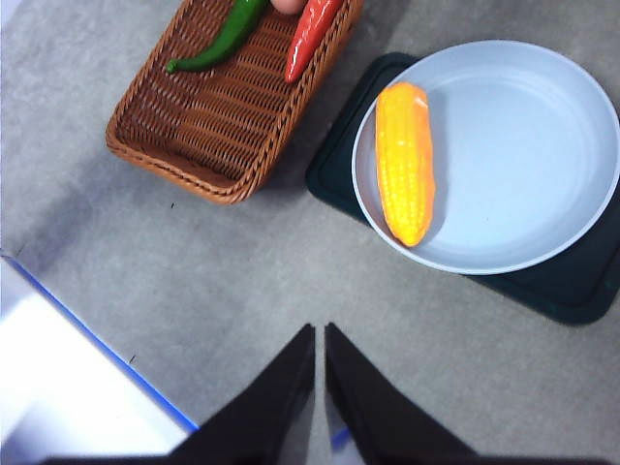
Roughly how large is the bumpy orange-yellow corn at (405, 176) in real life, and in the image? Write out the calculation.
Real span ≈ 13.4 cm
Edges: (400, 82), (409, 246)
Span in pixels = √((409 − 400)² + (246 − 82)²) = 164 px
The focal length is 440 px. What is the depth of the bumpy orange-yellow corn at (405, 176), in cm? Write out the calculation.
Depth = focal length × real span ÷ span in pixels = 440 × 13.4 ÷ 164 = 36.0 cm
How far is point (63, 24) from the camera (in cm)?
62.6
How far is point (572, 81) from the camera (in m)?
0.342
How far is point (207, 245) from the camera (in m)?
0.434
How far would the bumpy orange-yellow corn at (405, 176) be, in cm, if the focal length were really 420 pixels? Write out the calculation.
Depth = focal length × real span ÷ span in pixels = 420 × 13.4 ÷ 164 = 34.3 cm
